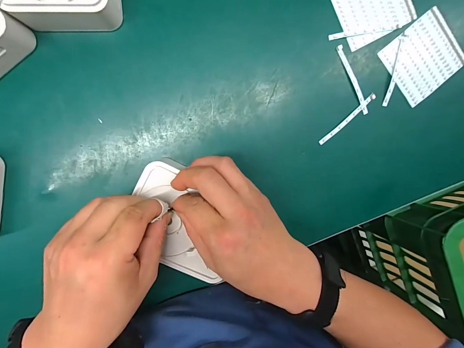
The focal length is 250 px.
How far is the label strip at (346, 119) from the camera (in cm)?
30.6
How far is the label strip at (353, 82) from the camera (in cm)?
30.1
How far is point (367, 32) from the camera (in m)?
0.294
